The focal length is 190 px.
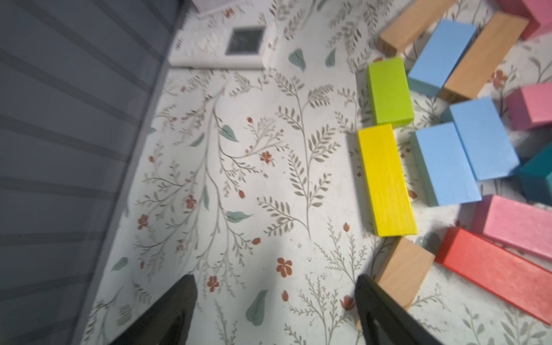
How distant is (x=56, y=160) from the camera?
0.24 metres

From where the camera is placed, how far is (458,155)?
6.02 inches

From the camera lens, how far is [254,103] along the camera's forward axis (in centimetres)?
23.6

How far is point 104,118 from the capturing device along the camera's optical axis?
275mm

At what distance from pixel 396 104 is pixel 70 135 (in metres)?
0.38

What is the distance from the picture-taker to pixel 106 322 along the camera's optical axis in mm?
236

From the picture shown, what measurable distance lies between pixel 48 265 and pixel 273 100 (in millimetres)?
341

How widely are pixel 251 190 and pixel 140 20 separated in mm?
311

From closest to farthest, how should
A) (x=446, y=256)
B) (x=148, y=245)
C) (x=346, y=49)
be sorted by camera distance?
(x=446, y=256) < (x=346, y=49) < (x=148, y=245)

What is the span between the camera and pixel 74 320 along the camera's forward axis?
276 millimetres

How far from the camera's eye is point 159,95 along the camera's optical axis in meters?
0.29

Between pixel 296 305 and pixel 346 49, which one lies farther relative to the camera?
pixel 346 49

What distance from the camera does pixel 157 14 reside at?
0.32 m

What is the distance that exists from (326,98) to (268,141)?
0.08 m

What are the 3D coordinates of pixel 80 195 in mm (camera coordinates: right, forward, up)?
(-265, 262, -30)

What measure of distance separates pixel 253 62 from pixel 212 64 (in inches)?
2.54

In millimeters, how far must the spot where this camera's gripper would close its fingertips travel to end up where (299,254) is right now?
96

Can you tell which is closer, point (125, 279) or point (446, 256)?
point (446, 256)

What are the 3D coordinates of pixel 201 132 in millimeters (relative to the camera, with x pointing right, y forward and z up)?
(-96, 252, 47)

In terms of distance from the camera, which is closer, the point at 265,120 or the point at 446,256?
the point at 446,256

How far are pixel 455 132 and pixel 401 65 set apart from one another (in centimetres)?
7.3

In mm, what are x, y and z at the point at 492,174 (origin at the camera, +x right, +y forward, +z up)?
(162, 144, -2)

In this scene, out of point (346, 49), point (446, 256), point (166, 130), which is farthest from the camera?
point (166, 130)

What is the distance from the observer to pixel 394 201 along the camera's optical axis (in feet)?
0.52

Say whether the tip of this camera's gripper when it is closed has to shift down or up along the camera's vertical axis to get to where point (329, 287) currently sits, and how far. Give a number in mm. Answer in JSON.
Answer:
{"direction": "down", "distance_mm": 46}

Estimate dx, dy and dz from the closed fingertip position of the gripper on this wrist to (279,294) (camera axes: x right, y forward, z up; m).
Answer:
(0.003, 0.088, -0.059)

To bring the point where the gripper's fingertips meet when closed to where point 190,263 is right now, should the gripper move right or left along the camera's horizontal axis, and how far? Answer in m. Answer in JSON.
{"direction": "left", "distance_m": 0.096}
